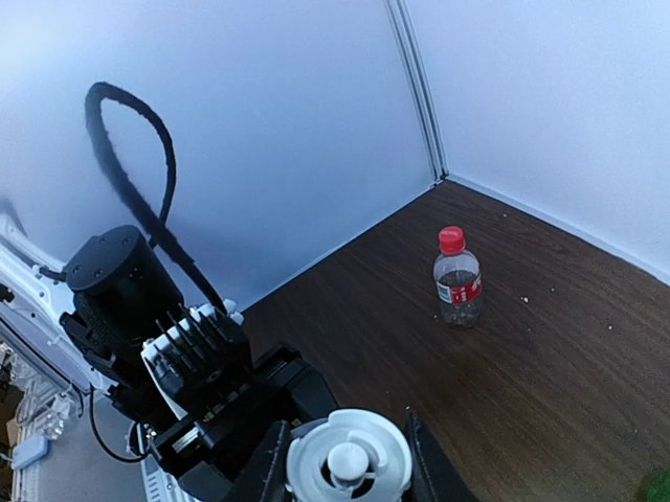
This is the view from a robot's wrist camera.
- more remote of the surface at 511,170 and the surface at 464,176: surface at 464,176
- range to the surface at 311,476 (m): 0.073
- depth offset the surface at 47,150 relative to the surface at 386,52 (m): -0.238
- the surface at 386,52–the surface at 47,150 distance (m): 0.668
